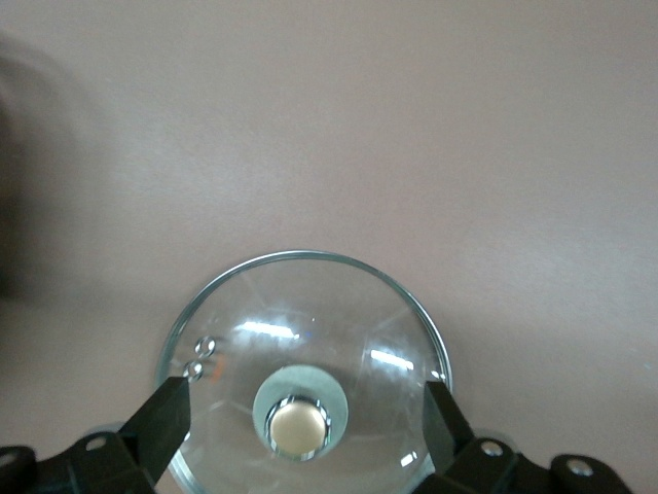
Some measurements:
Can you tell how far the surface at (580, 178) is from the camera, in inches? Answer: Close to 13.2 inches.
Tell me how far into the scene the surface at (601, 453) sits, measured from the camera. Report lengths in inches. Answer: 13.3 inches, roughly.
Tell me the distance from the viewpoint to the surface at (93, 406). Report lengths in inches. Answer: Roughly 12.8 inches.
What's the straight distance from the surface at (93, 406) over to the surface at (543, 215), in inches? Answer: Just about 16.0 inches.
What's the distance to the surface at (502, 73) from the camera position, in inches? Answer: It's roughly 13.2 inches from the lens.
